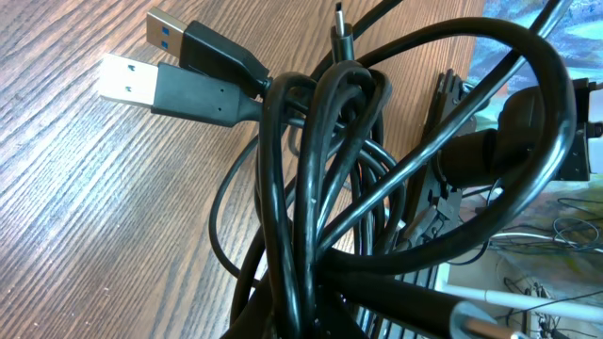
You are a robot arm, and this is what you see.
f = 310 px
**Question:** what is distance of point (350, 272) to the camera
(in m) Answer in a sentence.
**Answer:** From where the picture was taken, point (350, 272) is about 0.08 meters away.

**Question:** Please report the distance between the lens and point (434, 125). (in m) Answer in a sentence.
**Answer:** Relative to the camera, point (434, 125) sits at a depth of 0.40 meters.

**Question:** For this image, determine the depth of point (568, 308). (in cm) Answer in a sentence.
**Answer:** The distance from the camera to point (568, 308) is 108 centimeters.

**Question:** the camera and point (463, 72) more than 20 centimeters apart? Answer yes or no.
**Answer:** yes

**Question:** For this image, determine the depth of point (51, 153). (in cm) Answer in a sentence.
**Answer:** Seen from the camera, point (51, 153) lies at a depth of 20 centimeters.

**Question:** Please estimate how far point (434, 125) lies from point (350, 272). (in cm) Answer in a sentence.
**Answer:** The actual distance between point (434, 125) and point (350, 272) is close to 37 centimeters.

